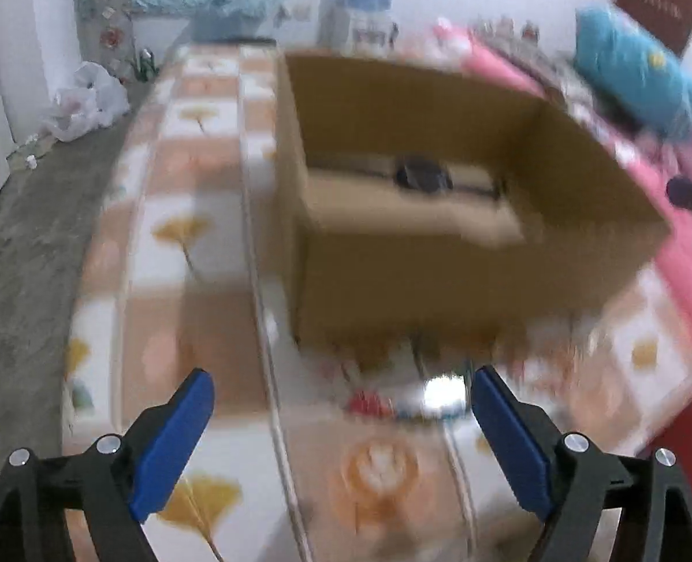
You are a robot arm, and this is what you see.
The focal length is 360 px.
Please tell me the depth of the cloth at column 203, row 281 as seen from the camera. Give it in cm. Digits only.
23.5

Quick one: the surface at column 539, row 302 nearer the lens than the box at column 457, row 281?
No

In terms of distance from the camera, does the surface at column 575, row 394 exceed the surface at column 372, row 167?
No

What's the difference between how far the surface at column 642, row 264 is and how far the surface at column 181, row 533 is from the camera in cm? Digits only.
9.2

